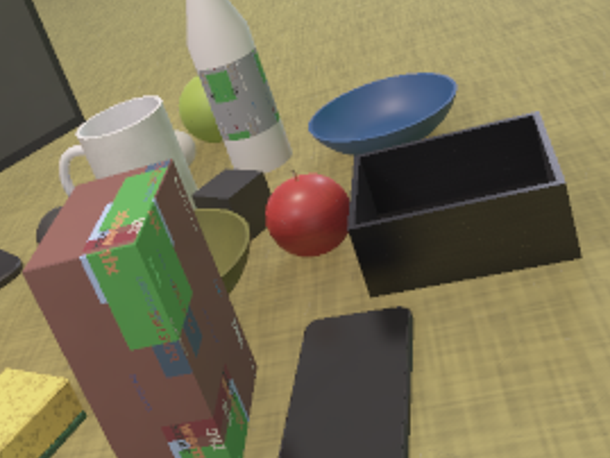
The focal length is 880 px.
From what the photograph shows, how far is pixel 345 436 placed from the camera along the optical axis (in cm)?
48.7

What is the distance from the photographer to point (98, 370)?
46.1 centimetres

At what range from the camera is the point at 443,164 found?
26.66 inches

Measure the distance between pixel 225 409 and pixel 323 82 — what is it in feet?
1.97

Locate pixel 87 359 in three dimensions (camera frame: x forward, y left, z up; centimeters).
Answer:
(45.8, 11.6, -7.0)

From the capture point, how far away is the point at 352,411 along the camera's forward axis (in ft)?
1.65

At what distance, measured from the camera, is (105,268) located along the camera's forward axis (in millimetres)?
429

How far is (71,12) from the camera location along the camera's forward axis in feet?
6.78

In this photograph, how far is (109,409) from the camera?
474mm

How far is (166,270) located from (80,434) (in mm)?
179

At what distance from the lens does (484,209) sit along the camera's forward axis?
0.57 meters

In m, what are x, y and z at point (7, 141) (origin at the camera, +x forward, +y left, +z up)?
(0.867, 0.305, 0.090)

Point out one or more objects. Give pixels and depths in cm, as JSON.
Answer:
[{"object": "bowl", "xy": [384, 114], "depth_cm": 86.3}, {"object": "bottle", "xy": [227, 64], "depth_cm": 79.7}, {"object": "bin", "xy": [463, 227], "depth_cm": 57.8}, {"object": "box", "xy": [148, 327], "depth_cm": 44.5}]
